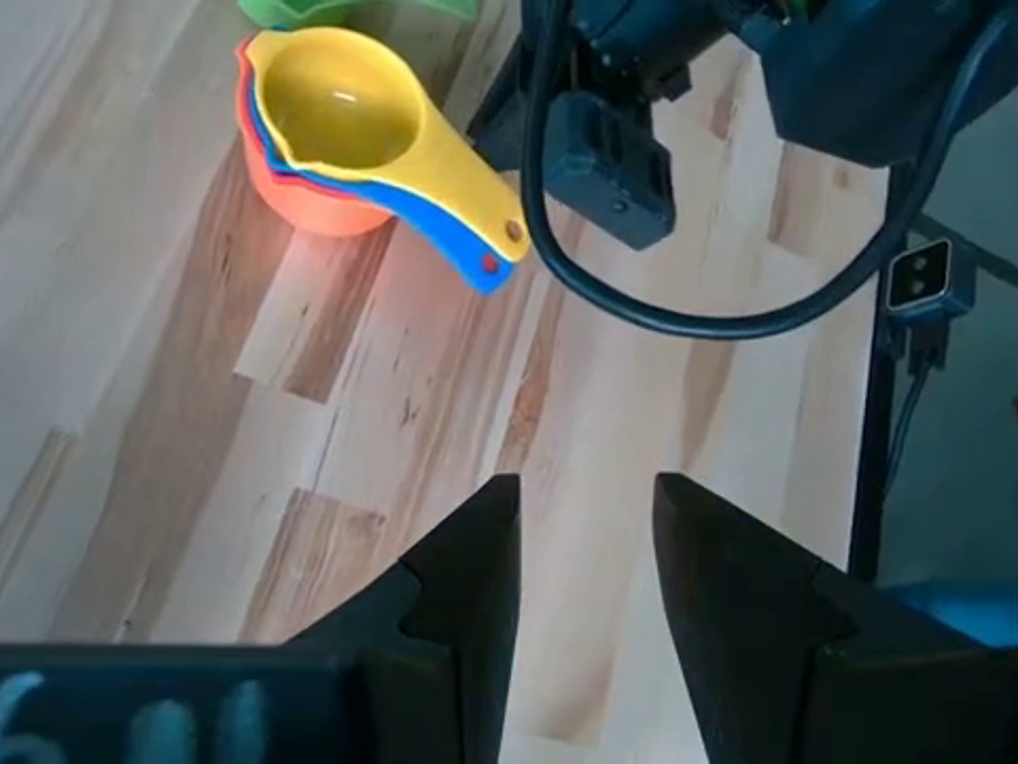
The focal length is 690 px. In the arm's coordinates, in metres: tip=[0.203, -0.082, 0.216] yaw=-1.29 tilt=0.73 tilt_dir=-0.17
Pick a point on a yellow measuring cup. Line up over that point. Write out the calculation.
Yellow measuring cup: pixel (361, 130)
Going straight down, the gripper lands at: (375, 564)
Offset right in the picture ≈ -0.026 m
Offset up in the picture ≈ 0.198 m
Picture right, in the arm's axes = (cos(yaw), sin(yaw)) = (cos(-1.29), sin(-1.29)) = (0.277, -0.961)
Picture up, in the arm's axes = (-sin(yaw), cos(yaw)) = (0.961, 0.277)
Move = offset right × picture right + offset up × picture up = -0.026 × (0.277, -0.961) + 0.198 × (0.961, 0.277) = (0.183, 0.080) m
Target = tip + move = (0.203, -0.082) + (0.183, 0.080) = (0.386, -0.002) m
Distance to move = √(0.183² + 0.080²) = 0.200 m
Lined up before the move (within 0.02 m)? 0.200 ≥ 0.02, so no
